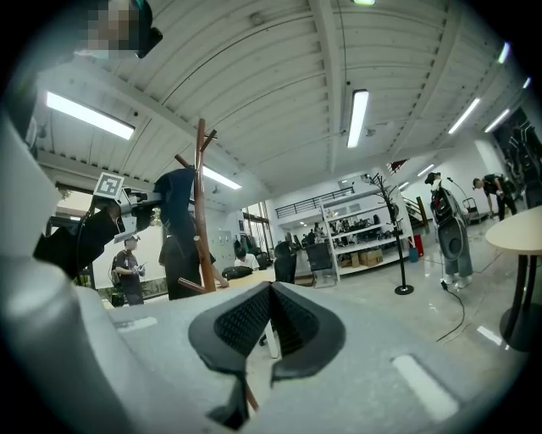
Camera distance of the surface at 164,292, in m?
The z-distance from the camera to the surface at 164,292 is 2.24 m.
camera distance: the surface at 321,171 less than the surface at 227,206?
Yes.
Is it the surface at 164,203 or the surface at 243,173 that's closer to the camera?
Comparing the surface at 164,203 with the surface at 243,173, the nearer to the camera is the surface at 164,203.
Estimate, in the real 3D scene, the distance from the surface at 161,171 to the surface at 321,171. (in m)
The surface at 161,171 and the surface at 321,171 sit about 3.90 m from each other.
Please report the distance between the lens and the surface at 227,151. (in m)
From where the picture was taken, the surface at 227,151 is about 2.03 m away.
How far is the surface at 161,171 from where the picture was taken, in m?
Seen from the camera, the surface at 161,171 lies at a depth of 1.94 m.
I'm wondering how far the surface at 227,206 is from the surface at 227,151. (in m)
The 3D distance between the surface at 227,151 and the surface at 227,206 comes to 2.64 m.
